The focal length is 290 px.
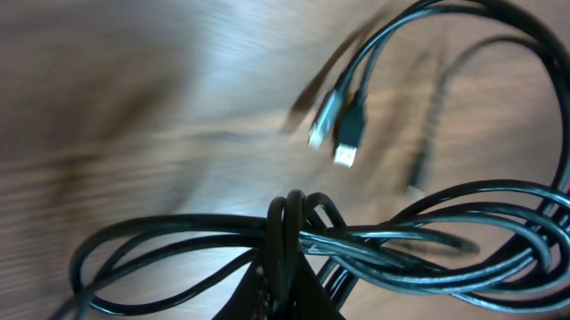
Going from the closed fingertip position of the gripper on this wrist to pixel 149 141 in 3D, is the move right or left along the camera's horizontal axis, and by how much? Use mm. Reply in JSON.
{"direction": "left", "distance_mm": 73}

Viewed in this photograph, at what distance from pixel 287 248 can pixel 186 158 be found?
0.10m

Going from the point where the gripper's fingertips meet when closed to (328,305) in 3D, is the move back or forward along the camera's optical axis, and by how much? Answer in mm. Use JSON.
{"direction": "back", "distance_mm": 36}

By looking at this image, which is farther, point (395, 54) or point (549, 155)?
point (549, 155)

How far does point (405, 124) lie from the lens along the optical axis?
210 millimetres

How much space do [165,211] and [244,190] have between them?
4.8cm

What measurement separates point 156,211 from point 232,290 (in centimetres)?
8.2

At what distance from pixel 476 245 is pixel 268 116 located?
0.25 meters

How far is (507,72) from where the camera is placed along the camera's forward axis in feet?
0.74

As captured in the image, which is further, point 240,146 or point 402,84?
point 402,84

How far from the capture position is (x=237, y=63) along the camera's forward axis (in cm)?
15.8

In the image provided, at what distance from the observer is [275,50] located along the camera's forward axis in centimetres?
16.2

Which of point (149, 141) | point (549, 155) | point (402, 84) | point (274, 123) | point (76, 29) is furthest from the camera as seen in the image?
point (549, 155)

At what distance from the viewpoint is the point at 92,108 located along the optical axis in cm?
14.2

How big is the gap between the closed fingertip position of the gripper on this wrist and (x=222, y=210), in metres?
0.10

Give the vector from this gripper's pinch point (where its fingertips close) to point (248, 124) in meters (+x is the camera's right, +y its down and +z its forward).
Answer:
(-0.021, -0.055, 0.076)

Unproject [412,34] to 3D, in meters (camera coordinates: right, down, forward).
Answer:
(0.083, -0.083, 0.188)

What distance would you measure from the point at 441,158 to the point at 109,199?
23.7 cm

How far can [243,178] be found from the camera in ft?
0.59

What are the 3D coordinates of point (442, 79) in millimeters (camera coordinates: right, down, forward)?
(113, -59, 208)

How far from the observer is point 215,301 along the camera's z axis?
204 mm

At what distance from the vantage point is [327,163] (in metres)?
0.20

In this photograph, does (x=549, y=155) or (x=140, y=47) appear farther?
(x=549, y=155)

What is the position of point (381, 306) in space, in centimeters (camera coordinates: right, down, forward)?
(9.0, 13.7, 27.1)

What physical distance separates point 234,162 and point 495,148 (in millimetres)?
229

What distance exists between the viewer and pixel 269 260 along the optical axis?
0.251ft

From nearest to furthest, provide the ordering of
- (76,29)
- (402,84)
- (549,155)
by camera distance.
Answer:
(76,29) → (402,84) → (549,155)
